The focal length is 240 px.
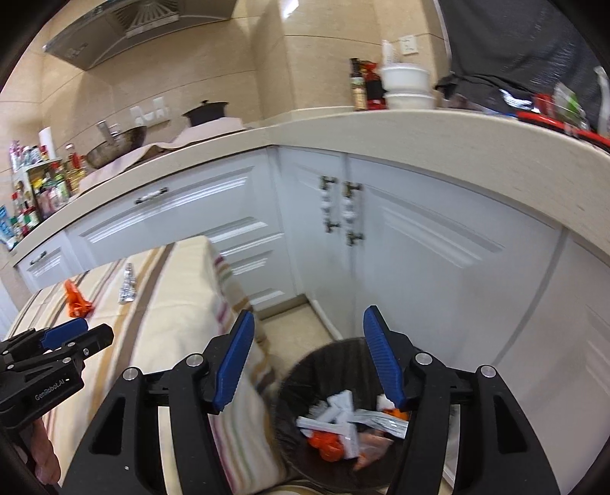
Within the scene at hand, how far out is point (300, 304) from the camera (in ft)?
3.470

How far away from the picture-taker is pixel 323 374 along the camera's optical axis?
389 mm

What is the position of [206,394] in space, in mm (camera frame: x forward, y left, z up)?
(63, 34, -47)

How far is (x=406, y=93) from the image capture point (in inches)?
22.45

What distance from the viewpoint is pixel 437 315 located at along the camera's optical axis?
28.6cm

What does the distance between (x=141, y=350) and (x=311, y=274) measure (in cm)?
63.9

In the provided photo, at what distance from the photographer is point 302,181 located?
0.591m

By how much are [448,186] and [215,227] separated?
69.3 cm

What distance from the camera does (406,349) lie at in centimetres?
8.3

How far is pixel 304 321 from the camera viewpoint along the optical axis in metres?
0.996

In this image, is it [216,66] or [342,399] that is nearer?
[342,399]

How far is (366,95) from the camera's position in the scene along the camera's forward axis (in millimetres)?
667

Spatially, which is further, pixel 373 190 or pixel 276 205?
pixel 276 205

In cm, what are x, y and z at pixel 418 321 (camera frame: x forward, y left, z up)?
(33.1, -17.4, -10.4)

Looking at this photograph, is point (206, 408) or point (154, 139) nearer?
point (206, 408)

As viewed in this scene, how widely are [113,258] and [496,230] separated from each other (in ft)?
3.123

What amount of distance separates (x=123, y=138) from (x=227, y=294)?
752mm

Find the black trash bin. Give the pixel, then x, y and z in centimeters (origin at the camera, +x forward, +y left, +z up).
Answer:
[305,366], at (37.3, 0.4, -19.0)
